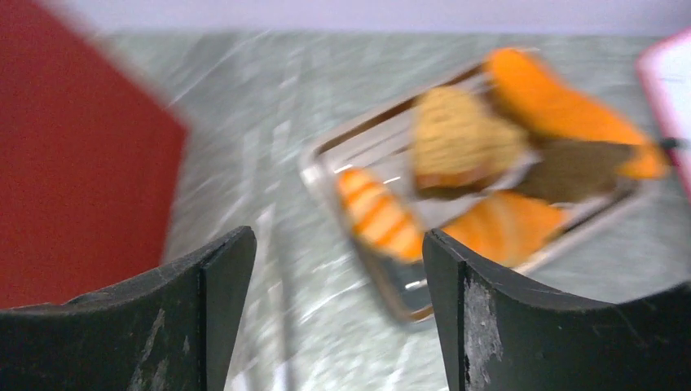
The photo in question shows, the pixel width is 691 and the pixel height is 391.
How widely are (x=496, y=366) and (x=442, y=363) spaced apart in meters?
0.322

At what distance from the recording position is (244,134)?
0.470 meters

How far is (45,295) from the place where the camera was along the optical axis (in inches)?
11.19

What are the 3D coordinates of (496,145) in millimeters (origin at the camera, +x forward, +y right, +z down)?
(404, 166, -56)

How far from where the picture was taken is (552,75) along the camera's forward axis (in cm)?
46.5

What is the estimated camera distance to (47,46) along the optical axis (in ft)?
0.930

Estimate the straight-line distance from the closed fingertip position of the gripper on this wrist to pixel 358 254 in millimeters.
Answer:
260

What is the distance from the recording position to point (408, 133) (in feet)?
1.481

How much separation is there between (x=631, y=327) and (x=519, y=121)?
16.93 inches

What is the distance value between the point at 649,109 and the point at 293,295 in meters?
0.492

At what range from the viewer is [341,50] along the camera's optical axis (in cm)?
50.5

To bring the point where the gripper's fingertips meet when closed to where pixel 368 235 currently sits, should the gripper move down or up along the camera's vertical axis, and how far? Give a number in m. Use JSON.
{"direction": "down", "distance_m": 0.027}

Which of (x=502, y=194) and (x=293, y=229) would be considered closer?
(x=502, y=194)

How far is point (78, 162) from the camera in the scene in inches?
12.27

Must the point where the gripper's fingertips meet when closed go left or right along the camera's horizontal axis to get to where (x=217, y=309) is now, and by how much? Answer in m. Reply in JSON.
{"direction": "left", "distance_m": 0.036}

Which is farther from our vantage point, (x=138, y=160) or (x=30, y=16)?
(x=138, y=160)

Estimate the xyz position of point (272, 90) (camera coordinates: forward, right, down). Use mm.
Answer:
(491, -110, -143)

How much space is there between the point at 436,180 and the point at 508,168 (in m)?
0.095

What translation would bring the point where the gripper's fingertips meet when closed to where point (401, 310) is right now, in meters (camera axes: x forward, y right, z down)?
(0.231, 0.059, 0.107)

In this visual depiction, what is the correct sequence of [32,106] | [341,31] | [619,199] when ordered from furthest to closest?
1. [341,31]
2. [619,199]
3. [32,106]

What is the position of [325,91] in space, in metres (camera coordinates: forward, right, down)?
(0.483, -0.036, -0.140)

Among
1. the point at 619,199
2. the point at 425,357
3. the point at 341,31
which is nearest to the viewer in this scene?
the point at 425,357

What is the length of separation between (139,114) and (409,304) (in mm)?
361

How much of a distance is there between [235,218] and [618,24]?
0.556m

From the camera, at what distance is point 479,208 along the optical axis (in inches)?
14.80

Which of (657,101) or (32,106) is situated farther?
(657,101)

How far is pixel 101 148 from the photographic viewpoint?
0.335 m
